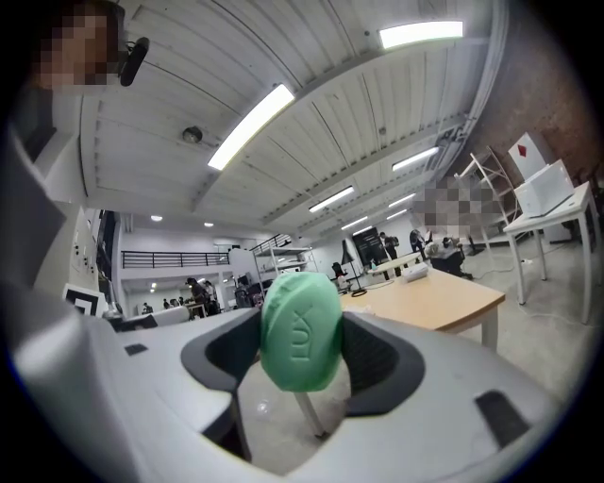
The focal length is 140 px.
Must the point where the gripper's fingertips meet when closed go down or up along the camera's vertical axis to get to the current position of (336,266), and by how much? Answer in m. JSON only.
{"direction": "down", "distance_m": 1.095}

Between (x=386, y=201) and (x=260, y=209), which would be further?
(x=386, y=201)

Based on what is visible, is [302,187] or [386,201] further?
[386,201]

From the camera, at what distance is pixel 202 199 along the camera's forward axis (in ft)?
7.05

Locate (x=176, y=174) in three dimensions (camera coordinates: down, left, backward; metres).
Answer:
(-1.017, 1.954, -1.677)

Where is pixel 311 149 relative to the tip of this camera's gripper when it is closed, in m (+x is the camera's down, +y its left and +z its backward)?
(-1.605, -0.189, -2.088)

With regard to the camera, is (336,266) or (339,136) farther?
(336,266)

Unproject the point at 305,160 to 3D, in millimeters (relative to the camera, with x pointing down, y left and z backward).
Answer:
(-1463, -74, -2426)

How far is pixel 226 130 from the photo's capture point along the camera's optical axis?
4.664 ft

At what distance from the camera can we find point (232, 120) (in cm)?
131.9

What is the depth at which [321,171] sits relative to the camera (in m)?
2.83

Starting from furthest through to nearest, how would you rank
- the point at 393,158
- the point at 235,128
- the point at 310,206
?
the point at 310,206 > the point at 393,158 > the point at 235,128

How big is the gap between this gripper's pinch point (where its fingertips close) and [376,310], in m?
0.80

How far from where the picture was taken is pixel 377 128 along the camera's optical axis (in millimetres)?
1966

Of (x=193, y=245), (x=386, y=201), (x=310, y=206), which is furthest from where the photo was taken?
(x=193, y=245)

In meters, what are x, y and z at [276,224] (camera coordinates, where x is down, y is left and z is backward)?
(-0.512, 0.858, -4.770)

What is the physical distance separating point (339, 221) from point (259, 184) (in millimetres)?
3891

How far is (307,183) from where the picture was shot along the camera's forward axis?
312.0cm

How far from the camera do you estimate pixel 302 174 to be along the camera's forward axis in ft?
9.06

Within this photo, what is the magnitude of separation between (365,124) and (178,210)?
375.7cm

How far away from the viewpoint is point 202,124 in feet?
3.94

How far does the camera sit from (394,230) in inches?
217.72

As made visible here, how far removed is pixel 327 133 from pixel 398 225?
5.30 m

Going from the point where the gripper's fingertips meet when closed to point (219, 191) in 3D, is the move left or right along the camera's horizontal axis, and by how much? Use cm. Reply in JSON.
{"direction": "left", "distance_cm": 158.1}

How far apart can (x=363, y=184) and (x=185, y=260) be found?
9294mm

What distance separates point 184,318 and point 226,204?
3.26 m

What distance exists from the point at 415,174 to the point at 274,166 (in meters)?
4.48
